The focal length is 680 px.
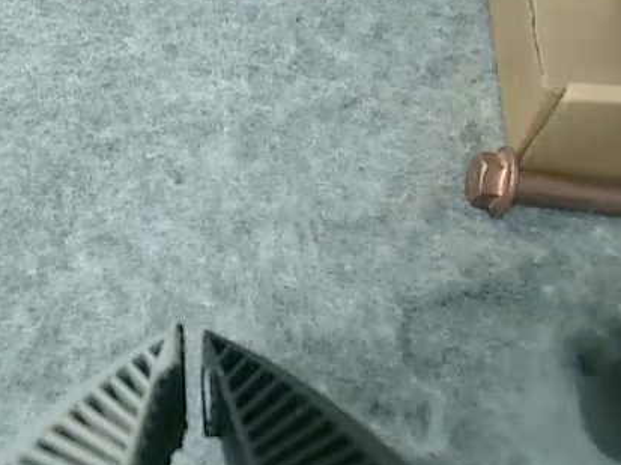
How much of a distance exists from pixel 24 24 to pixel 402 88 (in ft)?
0.446

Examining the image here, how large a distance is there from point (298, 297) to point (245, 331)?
1.8 cm

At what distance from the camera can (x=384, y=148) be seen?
21.4 centimetres

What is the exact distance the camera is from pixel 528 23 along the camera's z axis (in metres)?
0.194

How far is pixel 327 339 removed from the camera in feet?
0.602

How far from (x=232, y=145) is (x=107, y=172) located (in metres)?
0.040

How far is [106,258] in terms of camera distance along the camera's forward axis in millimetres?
194

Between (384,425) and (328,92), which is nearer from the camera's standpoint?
(384,425)

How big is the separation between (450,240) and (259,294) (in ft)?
0.188

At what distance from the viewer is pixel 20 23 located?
0.238 meters

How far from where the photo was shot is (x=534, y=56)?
0.187 m

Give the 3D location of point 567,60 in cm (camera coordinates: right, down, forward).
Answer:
(8.5, -5.7, 23.2)

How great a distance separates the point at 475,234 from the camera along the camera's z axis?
0.200 meters

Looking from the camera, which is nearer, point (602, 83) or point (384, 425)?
point (384, 425)

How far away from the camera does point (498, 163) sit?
0.643 ft

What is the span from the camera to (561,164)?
19.9 centimetres

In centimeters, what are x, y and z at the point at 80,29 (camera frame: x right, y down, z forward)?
(-8.2, -7.3, 23.7)

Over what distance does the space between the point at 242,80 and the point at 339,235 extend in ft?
0.219

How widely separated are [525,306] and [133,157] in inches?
4.88

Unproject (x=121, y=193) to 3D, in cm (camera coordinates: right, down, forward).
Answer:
(-5.8, -1.2, 20.4)
